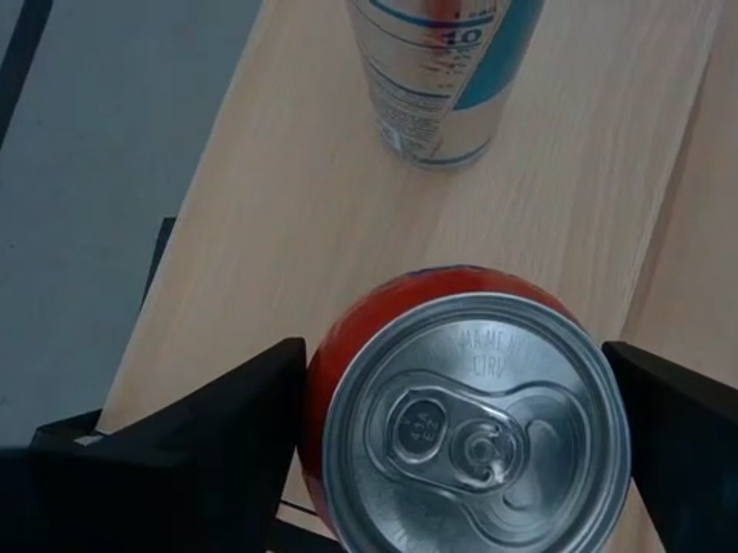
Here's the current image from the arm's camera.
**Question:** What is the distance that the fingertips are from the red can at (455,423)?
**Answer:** 22 mm

